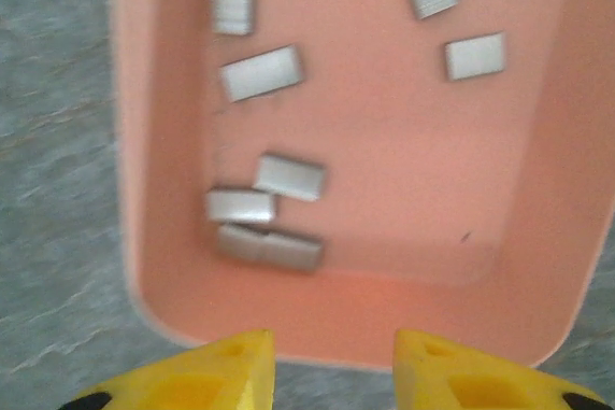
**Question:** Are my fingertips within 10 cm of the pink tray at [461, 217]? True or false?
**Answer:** True

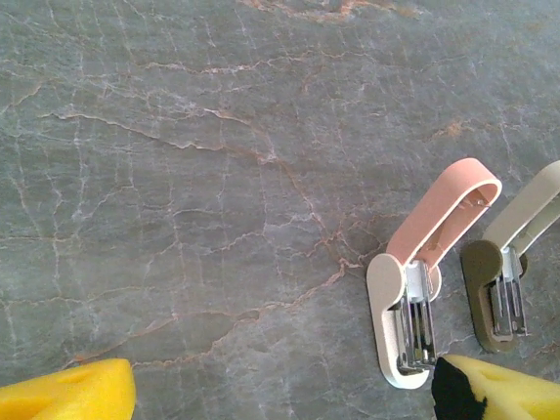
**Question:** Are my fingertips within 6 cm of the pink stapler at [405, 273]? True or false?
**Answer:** False

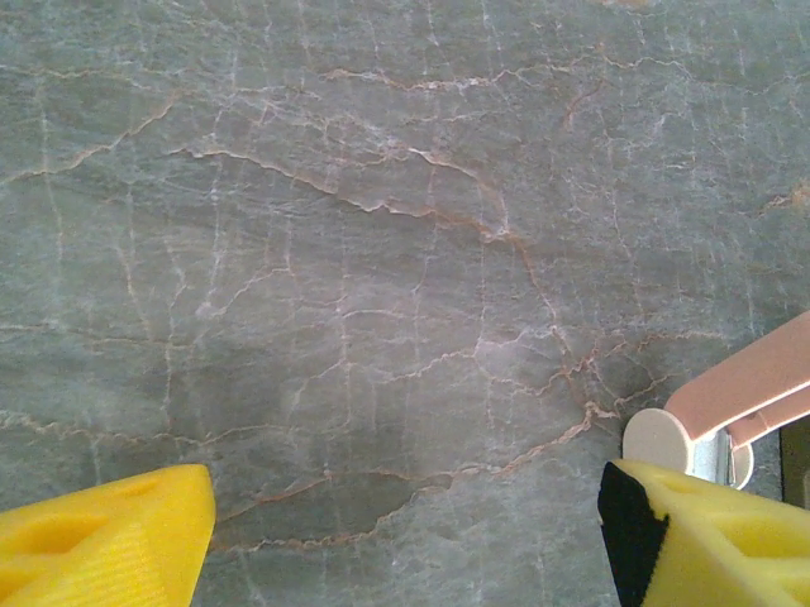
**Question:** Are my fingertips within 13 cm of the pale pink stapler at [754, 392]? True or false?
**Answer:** True

